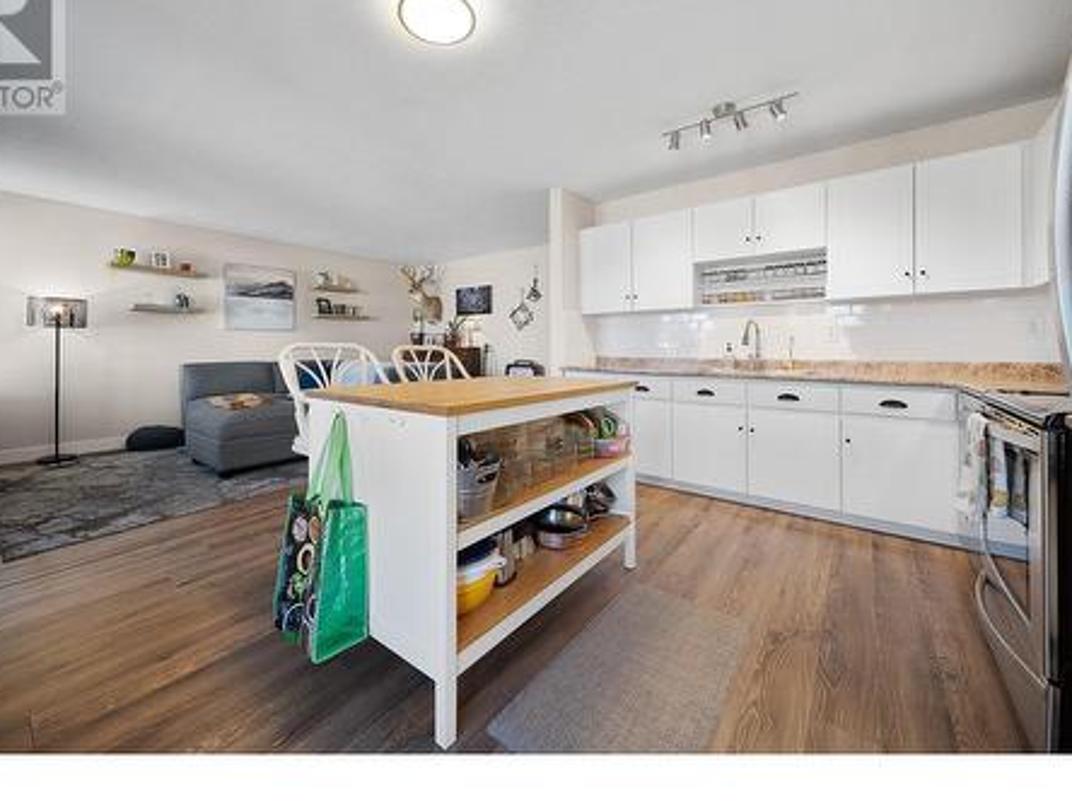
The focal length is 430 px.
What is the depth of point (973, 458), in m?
1.497
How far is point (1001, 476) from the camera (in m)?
1.334
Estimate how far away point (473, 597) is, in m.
1.256
